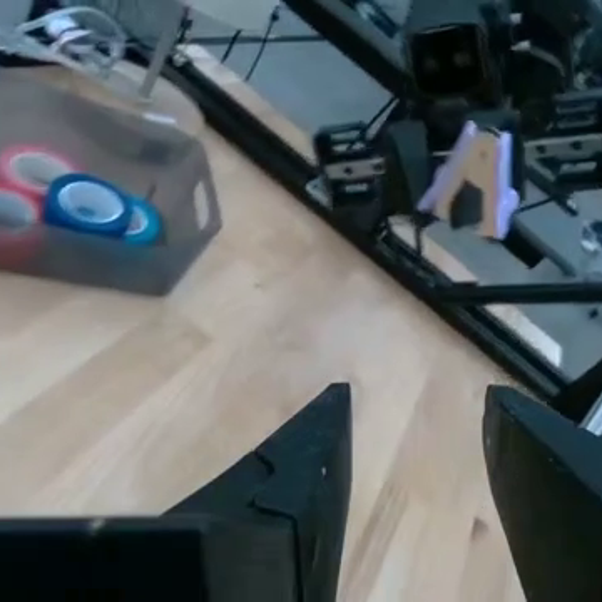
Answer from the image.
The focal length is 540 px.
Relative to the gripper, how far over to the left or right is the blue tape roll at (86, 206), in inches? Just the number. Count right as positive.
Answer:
-8.6
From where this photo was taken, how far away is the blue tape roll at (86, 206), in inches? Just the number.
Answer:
15.7
